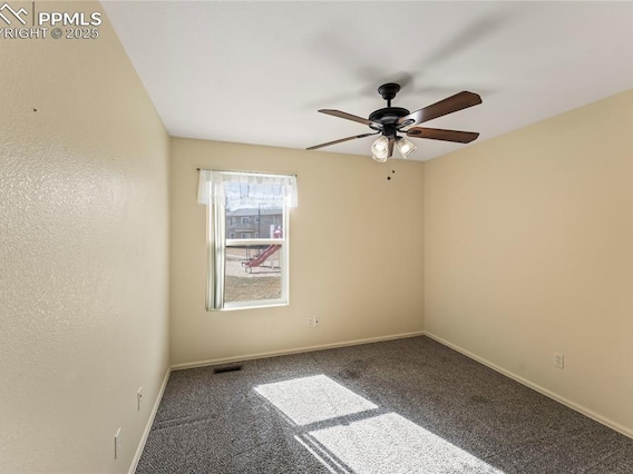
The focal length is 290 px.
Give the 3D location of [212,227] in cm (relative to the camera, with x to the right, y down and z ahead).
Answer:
(-116, -11, 328)

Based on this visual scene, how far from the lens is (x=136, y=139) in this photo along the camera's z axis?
184 cm

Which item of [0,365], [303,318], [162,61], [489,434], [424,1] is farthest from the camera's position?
[303,318]

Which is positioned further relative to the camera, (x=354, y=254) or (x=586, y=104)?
(x=354, y=254)

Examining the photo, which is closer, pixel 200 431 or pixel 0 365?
pixel 0 365

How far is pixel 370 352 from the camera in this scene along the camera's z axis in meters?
3.54

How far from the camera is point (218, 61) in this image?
1.75 meters

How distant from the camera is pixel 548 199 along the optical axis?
261 centimetres

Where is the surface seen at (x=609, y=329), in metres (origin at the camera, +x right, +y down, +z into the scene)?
(2.21, 0.70, 2.21)

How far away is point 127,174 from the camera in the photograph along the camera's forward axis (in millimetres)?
1661

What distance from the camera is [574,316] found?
7.94 feet

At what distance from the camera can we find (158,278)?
2534 mm

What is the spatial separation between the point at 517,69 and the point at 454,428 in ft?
8.25

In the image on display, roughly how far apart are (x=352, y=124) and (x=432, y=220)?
1975 mm

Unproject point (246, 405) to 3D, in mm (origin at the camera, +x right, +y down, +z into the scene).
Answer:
(-582, 1413, 2464)

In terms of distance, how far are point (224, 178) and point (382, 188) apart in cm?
202

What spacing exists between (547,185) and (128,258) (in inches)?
131

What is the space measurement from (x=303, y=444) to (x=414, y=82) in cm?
260

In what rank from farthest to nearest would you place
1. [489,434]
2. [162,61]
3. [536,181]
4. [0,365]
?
[536,181] > [489,434] > [162,61] > [0,365]

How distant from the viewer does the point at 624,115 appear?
211cm

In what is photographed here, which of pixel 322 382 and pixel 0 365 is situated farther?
pixel 322 382

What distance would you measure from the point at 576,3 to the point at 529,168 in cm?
173

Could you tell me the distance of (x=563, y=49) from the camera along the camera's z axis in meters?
1.63
